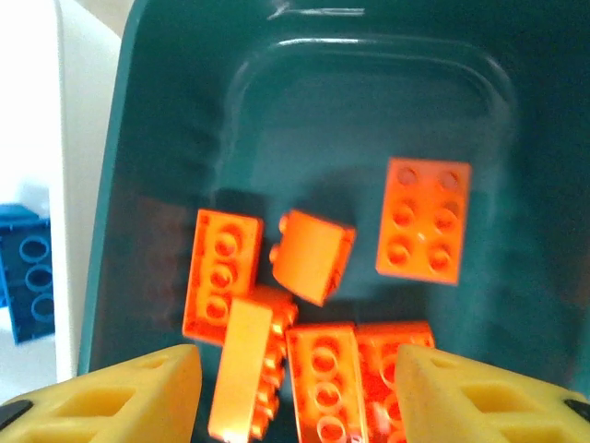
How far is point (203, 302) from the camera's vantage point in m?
0.183

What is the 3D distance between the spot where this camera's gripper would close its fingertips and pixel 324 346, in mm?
72

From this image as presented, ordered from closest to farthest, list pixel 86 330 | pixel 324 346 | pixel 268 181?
pixel 86 330 → pixel 324 346 → pixel 268 181

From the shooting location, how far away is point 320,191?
0.179 metres

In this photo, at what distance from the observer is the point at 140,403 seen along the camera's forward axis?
0.063 meters

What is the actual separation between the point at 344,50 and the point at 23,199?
8.44 inches

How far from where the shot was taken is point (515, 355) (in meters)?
0.129

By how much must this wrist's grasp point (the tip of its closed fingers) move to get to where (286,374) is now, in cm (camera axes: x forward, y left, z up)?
(8.7, 0.5, -3.9)

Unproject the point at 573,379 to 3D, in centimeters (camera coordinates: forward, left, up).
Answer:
(9.9, -7.7, -4.3)

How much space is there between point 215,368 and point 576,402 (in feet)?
0.550

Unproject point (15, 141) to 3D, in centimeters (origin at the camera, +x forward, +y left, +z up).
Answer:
(22.8, 17.8, 5.3)

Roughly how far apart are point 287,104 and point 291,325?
108mm

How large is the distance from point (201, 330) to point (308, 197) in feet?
0.280

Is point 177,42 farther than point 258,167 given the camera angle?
No

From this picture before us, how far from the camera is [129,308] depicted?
0.156m

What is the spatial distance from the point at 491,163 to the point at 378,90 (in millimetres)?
60

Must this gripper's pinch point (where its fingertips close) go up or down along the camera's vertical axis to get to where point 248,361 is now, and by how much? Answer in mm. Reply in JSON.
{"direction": "down", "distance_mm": 23}

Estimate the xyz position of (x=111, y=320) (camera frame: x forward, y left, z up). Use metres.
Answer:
(0.147, 0.075, -0.039)

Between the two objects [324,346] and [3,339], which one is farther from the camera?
[3,339]

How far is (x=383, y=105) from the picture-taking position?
0.556ft

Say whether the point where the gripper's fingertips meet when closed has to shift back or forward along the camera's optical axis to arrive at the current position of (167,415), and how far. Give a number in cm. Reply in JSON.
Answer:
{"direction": "back", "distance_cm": 2.2}

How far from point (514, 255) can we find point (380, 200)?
60 mm

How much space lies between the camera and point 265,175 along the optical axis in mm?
186

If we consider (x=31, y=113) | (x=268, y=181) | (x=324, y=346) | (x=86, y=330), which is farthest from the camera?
(x=31, y=113)

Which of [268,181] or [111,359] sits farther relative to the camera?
[268,181]

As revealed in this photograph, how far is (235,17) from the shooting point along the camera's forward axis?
0.530 ft

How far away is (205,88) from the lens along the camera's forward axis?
6.87 inches
